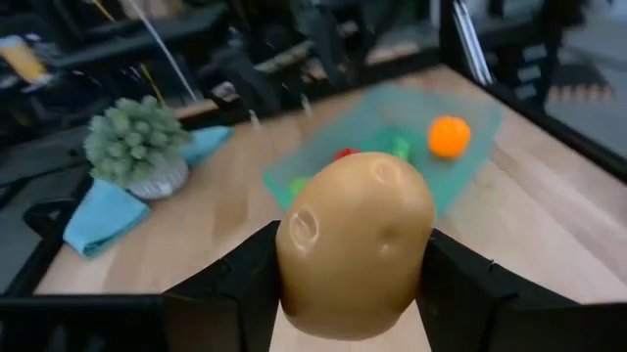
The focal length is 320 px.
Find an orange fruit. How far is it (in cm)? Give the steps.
Pixel: (449, 130)
Edge pixels: (428, 136), (470, 136)
Apparent span = 470 - 428 = 42 px
Real span ≈ 5.0 cm
Depth = focal length × real span / apparent span = 320 × 5.0 / 42 = 38.1 cm
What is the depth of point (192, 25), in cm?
83.9
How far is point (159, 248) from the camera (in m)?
0.416
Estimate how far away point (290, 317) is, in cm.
9.1
